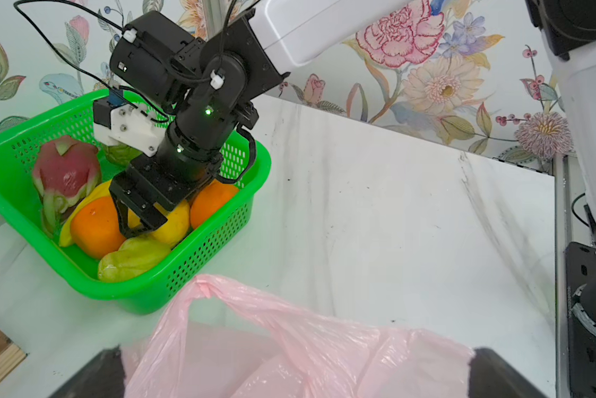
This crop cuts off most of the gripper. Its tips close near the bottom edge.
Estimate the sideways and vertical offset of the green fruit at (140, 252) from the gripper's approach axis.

left: 6.6 inches, then down: 6.6 inches

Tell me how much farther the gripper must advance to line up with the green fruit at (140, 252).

approx. 10.0 inches

